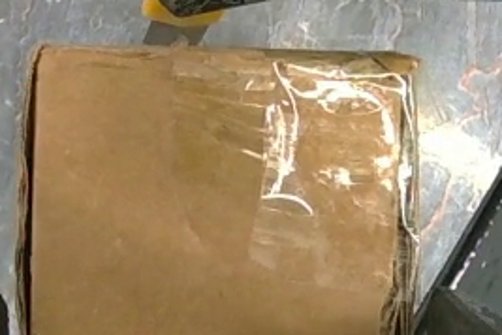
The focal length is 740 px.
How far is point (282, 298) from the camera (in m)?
0.138
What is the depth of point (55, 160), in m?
0.134
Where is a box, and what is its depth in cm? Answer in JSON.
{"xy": [219, 245], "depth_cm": 13.7}
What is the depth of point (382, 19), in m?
0.371
